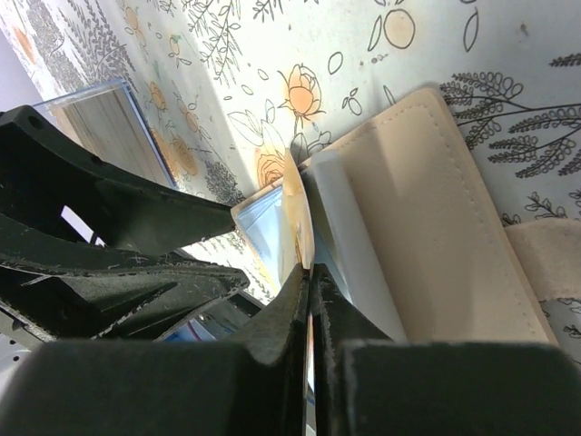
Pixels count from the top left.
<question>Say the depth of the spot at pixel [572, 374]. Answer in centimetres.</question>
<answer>Its depth is about 3 centimetres.</answer>
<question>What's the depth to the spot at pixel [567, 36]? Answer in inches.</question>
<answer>Roughly 3 inches.</answer>
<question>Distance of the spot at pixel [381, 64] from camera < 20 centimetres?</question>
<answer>yes</answer>
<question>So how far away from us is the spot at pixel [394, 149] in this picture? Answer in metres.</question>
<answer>It's roughly 0.11 metres from the lens.</answer>
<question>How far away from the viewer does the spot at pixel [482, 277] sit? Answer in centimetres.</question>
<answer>It's roughly 11 centimetres from the lens.</answer>
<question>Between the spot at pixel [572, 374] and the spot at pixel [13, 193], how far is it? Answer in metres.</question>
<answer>Somewhere around 0.22 metres.</answer>
